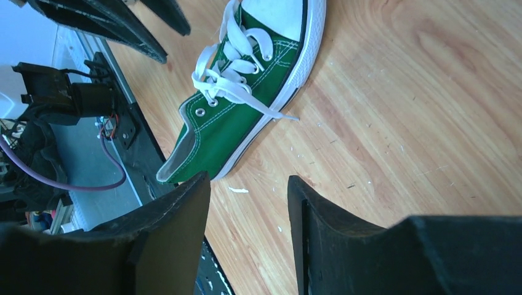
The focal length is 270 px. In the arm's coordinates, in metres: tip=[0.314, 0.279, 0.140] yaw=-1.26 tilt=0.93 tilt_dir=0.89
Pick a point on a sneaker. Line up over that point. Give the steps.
Sneaker: at (254, 78)
Spot straight below the gripper: (332, 149)
Gap right in the image: about -0.060 m
Gap up in the image: about 0.065 m
Image right, in the arm's axes = (cos(yaw), sin(yaw)) = (cos(-1.26), sin(-1.26)) = (0.306, -0.952)
Image up, in the arm's axes = (-sin(yaw), cos(yaw)) = (0.952, 0.306)
Move = gap right * image right + gap up * image up = -0.060 * (0.306, -0.952) + 0.065 * (0.952, 0.306) = (0.044, 0.077) m
Goal = tip + move = (0.314, 0.279) + (0.044, 0.077) = (0.358, 0.356) m
Length of the move = sqrt(0.044^2 + 0.077^2) = 0.089 m
Lined up before the move (within 0.02 m)? 0.089 >= 0.02, so no
